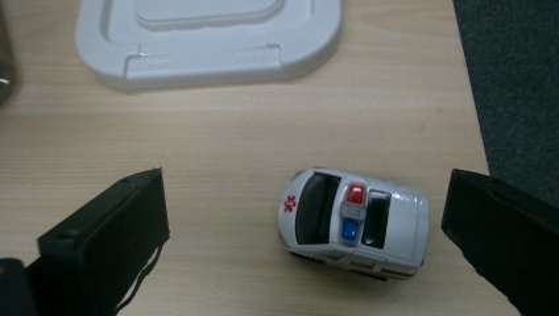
(1) If crop_x is updated from the toy police car's center x to the white lid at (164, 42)'s center x, does the crop move toward the right or left?
A: right
B: left
Solution: B
(2) Suppose the image is mirrored across its vertical midline. Is the white lid then right or left of centre?
A: left
B: right
Solution: B
(3) If the camera may only move in a straight line, which of the toy police car or the white lid is the longer trip to bump?
A: the white lid
B: the toy police car
Solution: A
(4) Under the rule 'ignore the white lid unless it is the farther of it and the toy police car from the lens', is the white lid ignored?
A: no
B: yes
Solution: A
(5) If a banner gradually covered the image from the bottom up, which of the white lid or the toy police car would be hidden first?
A: the toy police car
B: the white lid
Solution: A
